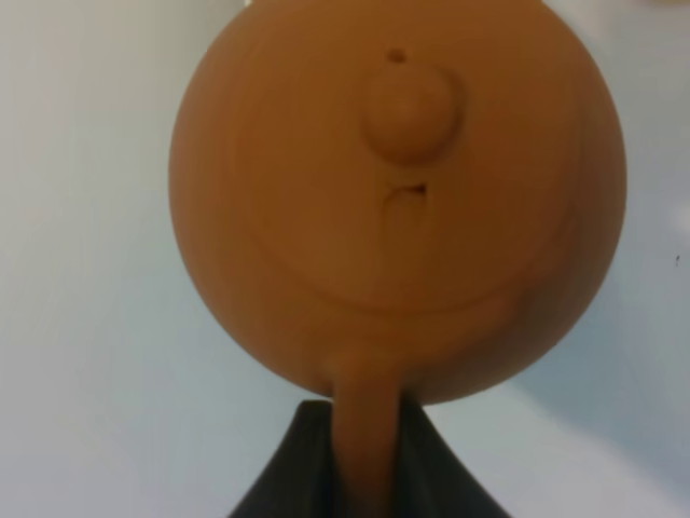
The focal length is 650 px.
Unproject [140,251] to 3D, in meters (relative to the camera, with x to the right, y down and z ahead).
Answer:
(-0.089, -0.002, 0.287)

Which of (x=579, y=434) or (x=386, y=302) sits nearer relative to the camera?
(x=386, y=302)

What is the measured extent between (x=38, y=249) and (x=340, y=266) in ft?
0.76

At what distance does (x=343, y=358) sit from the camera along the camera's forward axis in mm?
98

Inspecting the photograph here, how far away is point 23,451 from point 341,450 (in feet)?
0.89

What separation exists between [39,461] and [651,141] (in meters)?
0.29

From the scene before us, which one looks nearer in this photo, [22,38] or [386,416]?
[386,416]

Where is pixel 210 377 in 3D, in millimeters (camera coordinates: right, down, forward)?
(-61, 55, 302)

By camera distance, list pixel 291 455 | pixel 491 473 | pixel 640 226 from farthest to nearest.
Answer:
1. pixel 491 473
2. pixel 640 226
3. pixel 291 455

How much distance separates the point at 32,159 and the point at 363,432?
0.24m

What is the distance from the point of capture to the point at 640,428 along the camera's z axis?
207 millimetres

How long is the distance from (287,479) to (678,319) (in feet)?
0.49

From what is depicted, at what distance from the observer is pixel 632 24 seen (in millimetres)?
173

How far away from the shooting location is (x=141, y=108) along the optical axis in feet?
0.90

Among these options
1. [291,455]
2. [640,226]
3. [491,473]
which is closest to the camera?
[291,455]

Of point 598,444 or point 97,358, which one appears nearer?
point 598,444

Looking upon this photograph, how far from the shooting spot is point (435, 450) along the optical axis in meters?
0.08

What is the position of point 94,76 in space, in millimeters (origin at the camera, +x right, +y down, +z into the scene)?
(-103, -74, 272)

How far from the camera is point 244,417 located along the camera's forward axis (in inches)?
12.09

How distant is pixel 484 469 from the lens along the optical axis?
10.55 inches

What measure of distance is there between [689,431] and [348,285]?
15.0 cm

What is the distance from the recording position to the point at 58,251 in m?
0.29

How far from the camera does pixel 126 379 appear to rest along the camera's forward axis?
30.5cm
